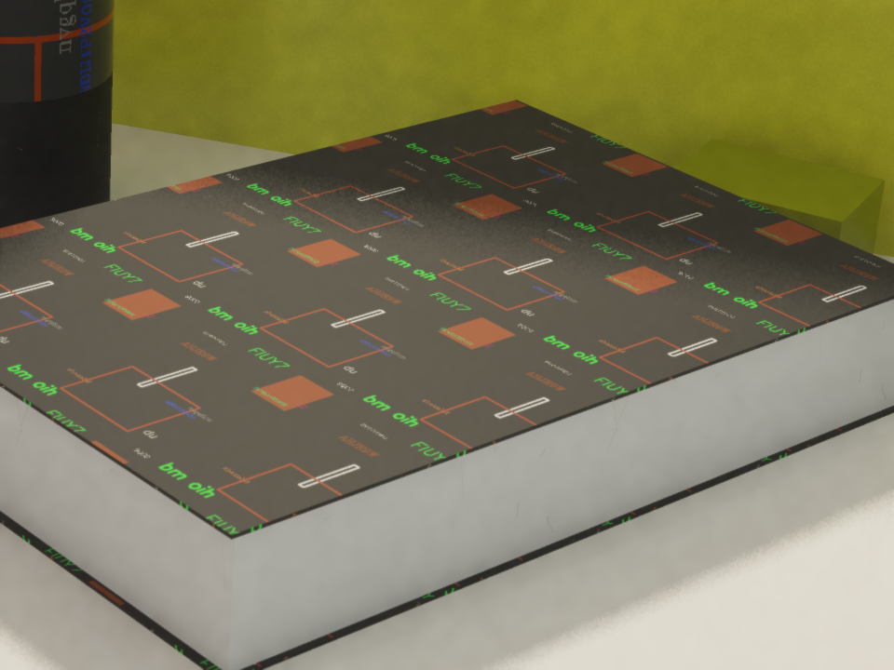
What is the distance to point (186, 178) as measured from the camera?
748 millimetres

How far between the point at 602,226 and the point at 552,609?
5.32 inches

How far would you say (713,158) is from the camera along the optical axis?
0.713 m

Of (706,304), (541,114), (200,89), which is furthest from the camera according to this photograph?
(200,89)

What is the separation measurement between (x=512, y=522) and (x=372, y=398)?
0.040m

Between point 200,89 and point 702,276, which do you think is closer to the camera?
point 702,276

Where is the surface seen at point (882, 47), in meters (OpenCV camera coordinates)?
(0.119, -0.079, 0.710)

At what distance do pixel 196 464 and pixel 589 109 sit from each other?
255 millimetres

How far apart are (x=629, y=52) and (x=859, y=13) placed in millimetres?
66

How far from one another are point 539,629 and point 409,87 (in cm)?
25.5

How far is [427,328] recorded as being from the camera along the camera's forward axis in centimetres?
58.7

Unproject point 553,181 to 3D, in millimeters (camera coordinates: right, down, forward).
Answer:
(28, -40, 674)

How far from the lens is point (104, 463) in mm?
527

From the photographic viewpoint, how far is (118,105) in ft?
2.560

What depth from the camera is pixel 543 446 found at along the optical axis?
0.554 meters

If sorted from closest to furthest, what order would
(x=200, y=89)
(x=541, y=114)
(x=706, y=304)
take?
(x=706, y=304)
(x=541, y=114)
(x=200, y=89)

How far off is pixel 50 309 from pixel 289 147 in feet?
0.658

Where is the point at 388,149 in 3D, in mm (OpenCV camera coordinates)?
(-15, -49, 686)

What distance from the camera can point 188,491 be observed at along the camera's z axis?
51.0 centimetres

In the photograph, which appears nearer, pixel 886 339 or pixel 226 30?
pixel 886 339

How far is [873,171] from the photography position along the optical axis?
72.5 cm

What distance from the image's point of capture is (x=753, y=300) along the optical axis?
615 mm
